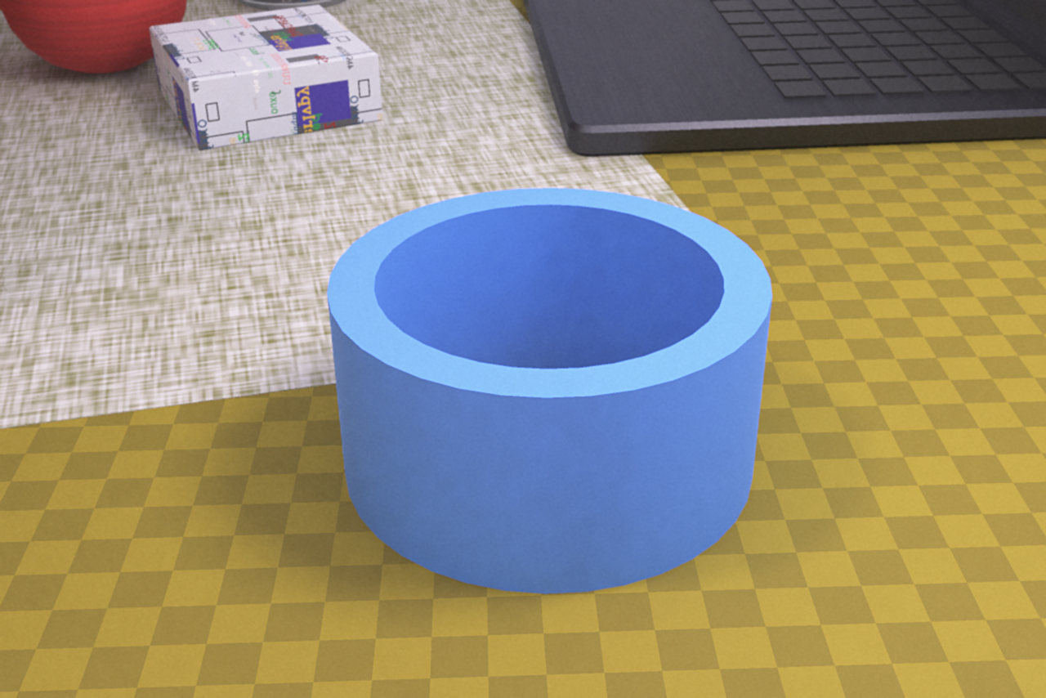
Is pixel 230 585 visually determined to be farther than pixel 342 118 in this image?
No

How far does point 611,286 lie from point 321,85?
0.671 ft

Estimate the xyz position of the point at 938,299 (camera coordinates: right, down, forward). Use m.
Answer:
(0.120, -0.014, 0.363)

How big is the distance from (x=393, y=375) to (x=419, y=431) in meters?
0.012

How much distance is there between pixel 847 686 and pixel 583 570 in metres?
0.055

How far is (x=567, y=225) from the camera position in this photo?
308 millimetres

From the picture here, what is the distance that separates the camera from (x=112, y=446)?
11.93 inches

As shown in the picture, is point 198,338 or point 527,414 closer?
point 527,414

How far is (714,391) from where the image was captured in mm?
246

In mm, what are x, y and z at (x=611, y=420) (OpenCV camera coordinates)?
(17, 14, 236)

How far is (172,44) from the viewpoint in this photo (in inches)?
19.14

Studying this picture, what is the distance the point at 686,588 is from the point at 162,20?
37.0 cm

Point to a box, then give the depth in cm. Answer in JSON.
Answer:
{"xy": [265, 75], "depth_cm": 46.1}

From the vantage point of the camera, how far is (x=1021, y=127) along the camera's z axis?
463 mm

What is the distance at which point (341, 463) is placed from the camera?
0.972 ft

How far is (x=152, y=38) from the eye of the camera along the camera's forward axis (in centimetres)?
50.6

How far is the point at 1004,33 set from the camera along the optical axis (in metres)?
0.541

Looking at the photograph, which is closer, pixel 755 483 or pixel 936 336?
pixel 755 483
